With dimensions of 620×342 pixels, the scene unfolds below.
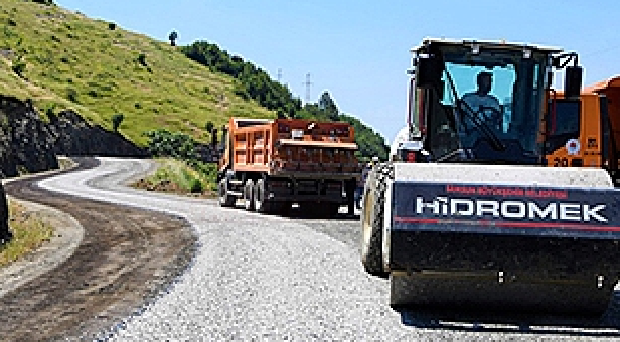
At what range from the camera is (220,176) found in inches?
1305

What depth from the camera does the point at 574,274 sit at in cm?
903

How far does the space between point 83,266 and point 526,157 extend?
6.87m

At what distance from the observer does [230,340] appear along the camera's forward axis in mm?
8285

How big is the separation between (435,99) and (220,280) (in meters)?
3.67

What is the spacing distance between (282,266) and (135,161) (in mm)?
60120

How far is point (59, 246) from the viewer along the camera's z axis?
57.3 ft

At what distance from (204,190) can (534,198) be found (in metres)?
33.6

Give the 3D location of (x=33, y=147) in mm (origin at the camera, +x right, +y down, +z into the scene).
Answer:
(-17879, -1493, 59588)

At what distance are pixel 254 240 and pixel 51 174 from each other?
41.0 m

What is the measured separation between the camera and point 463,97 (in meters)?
12.3

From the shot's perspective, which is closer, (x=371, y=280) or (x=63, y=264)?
(x=371, y=280)

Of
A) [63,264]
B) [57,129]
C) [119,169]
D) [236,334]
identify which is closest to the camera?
[236,334]

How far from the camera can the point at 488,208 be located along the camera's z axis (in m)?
9.13

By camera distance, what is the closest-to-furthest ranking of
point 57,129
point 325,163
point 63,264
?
point 63,264, point 325,163, point 57,129

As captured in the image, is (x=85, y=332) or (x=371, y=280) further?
(x=371, y=280)

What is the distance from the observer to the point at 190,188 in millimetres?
42627

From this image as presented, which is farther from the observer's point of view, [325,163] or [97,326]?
[325,163]

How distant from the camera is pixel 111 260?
15126 mm

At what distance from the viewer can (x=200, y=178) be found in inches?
1856

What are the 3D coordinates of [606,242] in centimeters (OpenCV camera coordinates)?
(277, 67, 895)

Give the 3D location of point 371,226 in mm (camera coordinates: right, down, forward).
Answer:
(804, 733, 12475)

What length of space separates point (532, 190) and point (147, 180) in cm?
3845
